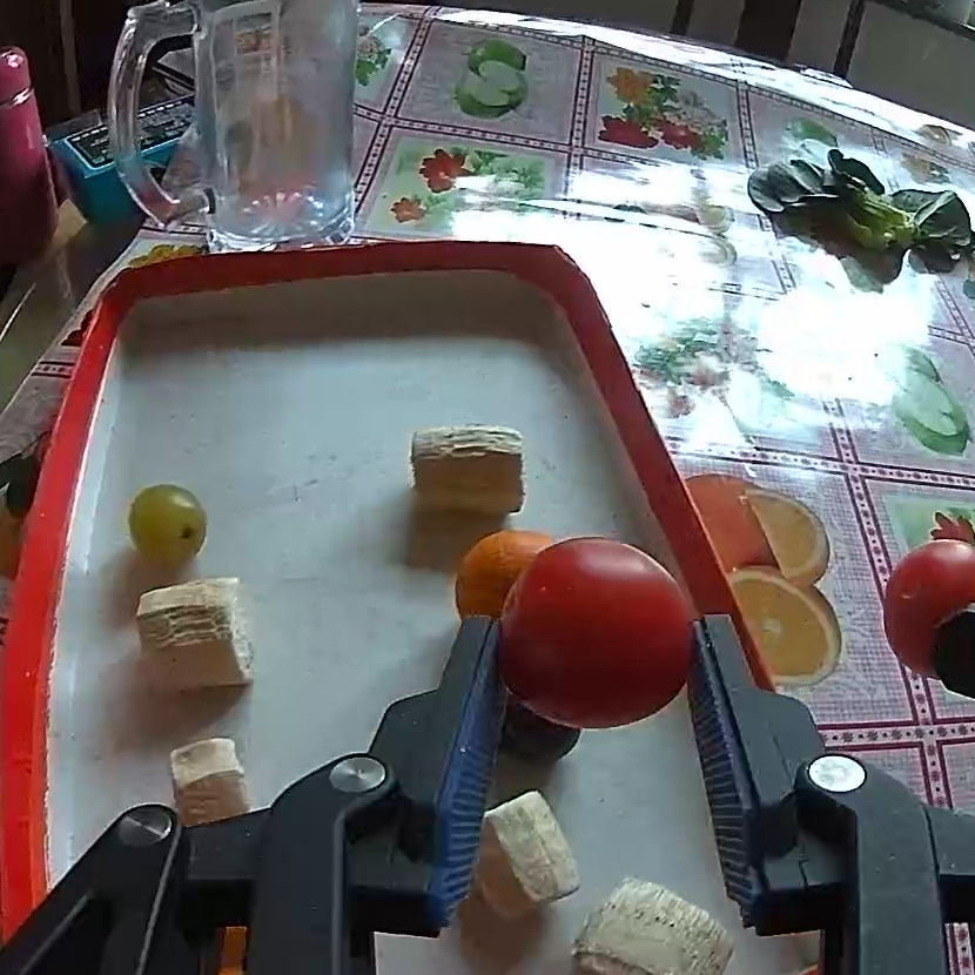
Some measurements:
The depth at the green grape seen at (162,519) is 19.2 centimeters.
From the image, the width of the red tomato seen at (593,625) is estimated at 3.0 centimeters.
From the lens, the small orange fruit seen at (496,562) is about 19.4 centimeters away.
